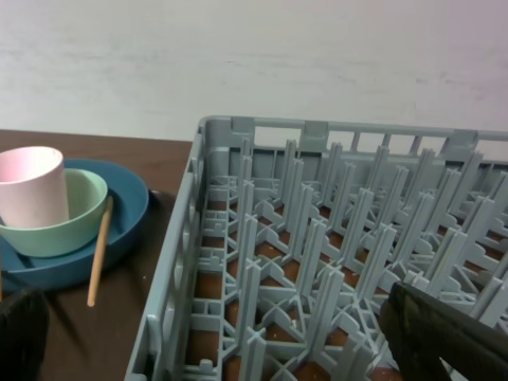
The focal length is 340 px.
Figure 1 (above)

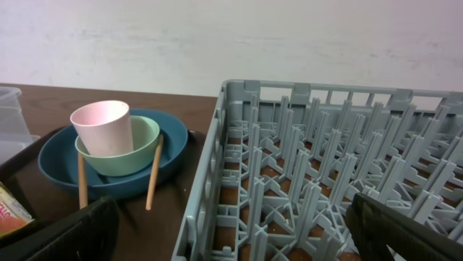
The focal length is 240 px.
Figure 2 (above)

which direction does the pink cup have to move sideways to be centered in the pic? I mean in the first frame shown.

right

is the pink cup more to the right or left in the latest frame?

left

